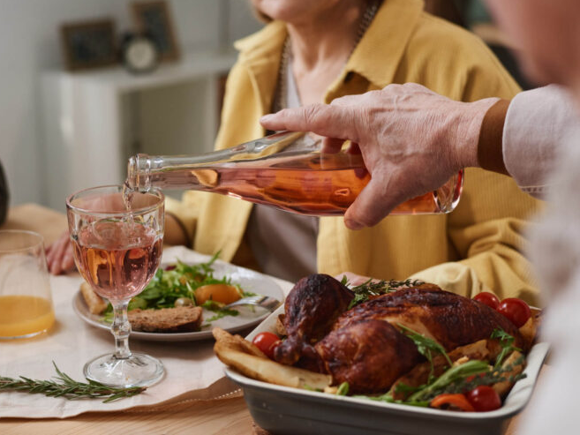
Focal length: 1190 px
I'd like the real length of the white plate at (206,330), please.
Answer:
Maybe 203 millimetres.
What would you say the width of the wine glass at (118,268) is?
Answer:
About 70 millimetres, judging by the image.
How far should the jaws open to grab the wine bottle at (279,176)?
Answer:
It measures about 72 millimetres.
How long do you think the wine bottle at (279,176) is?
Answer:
I'd guess 311 millimetres.
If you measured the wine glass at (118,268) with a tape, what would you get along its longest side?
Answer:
Around 181 millimetres, longest side.
